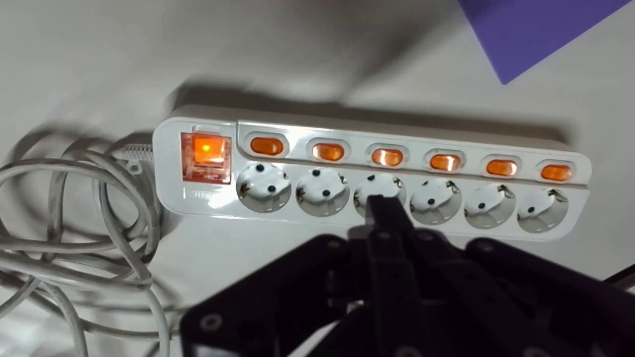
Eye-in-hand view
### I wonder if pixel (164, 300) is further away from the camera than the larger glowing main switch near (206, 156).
yes

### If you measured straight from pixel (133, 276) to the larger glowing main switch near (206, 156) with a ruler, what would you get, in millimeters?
131

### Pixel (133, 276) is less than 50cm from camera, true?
yes

